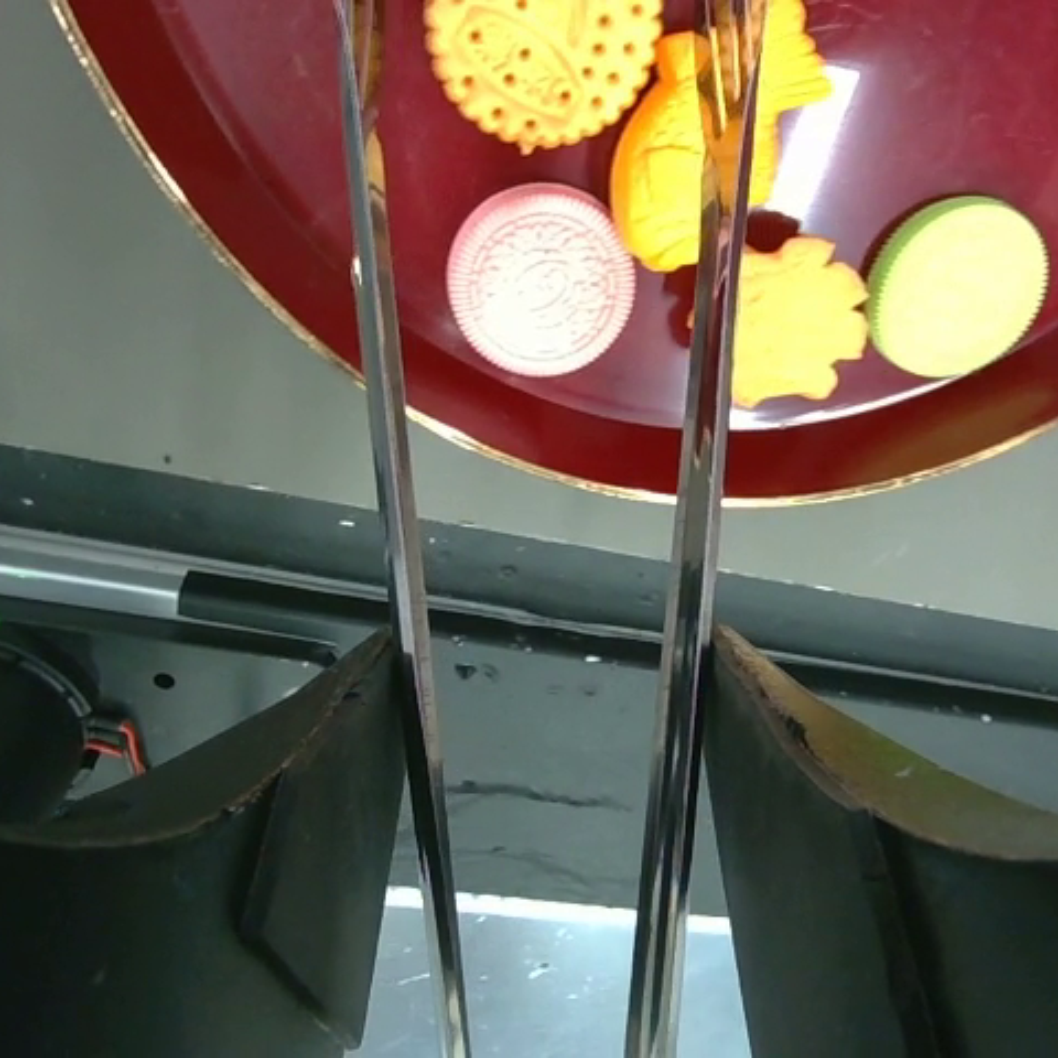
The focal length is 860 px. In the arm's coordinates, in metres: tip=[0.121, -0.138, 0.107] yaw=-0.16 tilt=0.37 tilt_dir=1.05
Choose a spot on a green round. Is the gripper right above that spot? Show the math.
Green round: pixel (957, 285)
Where the gripper would land: (515, 464)
Gap right in the image ~ 0.111 m
Gap up in the image ~ 0.037 m
Image right, in the arm's axes = (cos(yaw), sin(yaw)) = (cos(-0.16), sin(-0.16)) = (0.987, -0.159)
Image up, in the arm's axes = (-sin(yaw), cos(yaw)) = (0.159, 0.987)
Move = gap right * image right + gap up * image up = 0.111 * (0.987, -0.159) + 0.037 * (0.159, 0.987) = (0.115, 0.019) m
New position = tip + move = (0.121, -0.138) + (0.115, 0.019) = (0.236, -0.119) m
Distance to move = sqrt(0.115**2 + 0.019**2) = 0.117 m
Lined up (within 0.02 m)? 0.117 >= 0.02, so no
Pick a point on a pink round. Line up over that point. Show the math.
Pink round: pixel (541, 278)
Where the gripper would land: (515, 464)
Gap right in the image ~ 0.008 m
Gap up in the image ~ 0.042 m
Image right, in the arm's axes = (cos(yaw), sin(yaw)) = (cos(-0.16), sin(-0.16)) = (0.987, -0.159)
Image up, in the arm's axes = (-sin(yaw), cos(yaw)) = (0.159, 0.987)
Move = gap right * image right + gap up * image up = 0.008 * (0.987, -0.159) + 0.042 * (0.159, 0.987) = (0.015, 0.040) m
New position = tip + move = (0.121, -0.138) + (0.015, 0.040) = (0.136, -0.098) m
Distance to move = sqrt(0.015**2 + 0.040**2) = 0.043 m
Lined up to begin with (within 0.02 m)? 0.043 >= 0.02, so no
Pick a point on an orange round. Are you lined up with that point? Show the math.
Orange round: pixel (541, 62)
Where the gripper would land: (515, 464)
Gap right in the image ~ 0.008 m
Gap up in the image ~ 0.086 m
Image right, in the arm's axes = (cos(yaw), sin(yaw)) = (cos(-0.16), sin(-0.16)) = (0.987, -0.159)
Image up, in the arm's axes = (-sin(yaw), cos(yaw)) = (0.159, 0.987)
Move = gap right * image right + gap up * image up = 0.008 * (0.987, -0.159) + 0.086 * (0.159, 0.987) = (0.022, 0.084) m
New position = tip + move = (0.121, -0.138) + (0.022, 0.084) = (0.143, -0.054) m
Distance to move = sqrt(0.022**2 + 0.084**2) = 0.087 m
Lined up (within 0.02 m)? 0.087 >= 0.02, so no
